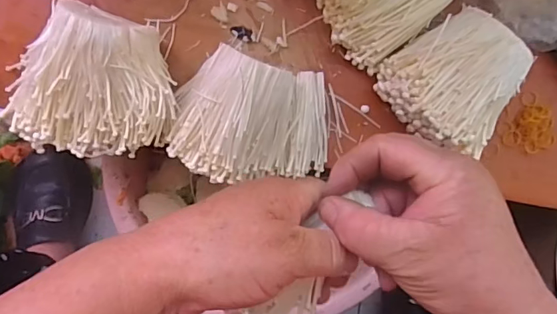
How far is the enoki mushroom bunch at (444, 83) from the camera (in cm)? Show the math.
Endpoints: (487, 12), (415, 134)
Physical size ~ 13.0 cm
Size in the image = sqrt((487 - 415)**2 + (134 - 12)**2) = 142 px
Focal length ~ 470 px
Depth = focal length * physical size / size in the image = 470 * 13.0 / 142 = 43.0 cm
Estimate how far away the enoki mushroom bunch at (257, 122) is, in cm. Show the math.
Endpoints: (169, 135), (327, 135)
Physical size ~ 14.2 cm
Size in the image = 327 - 169 = 158 px
Depth = focal length * physical size / size in the image = 470 * 14.2 / 158 = 42.2 cm
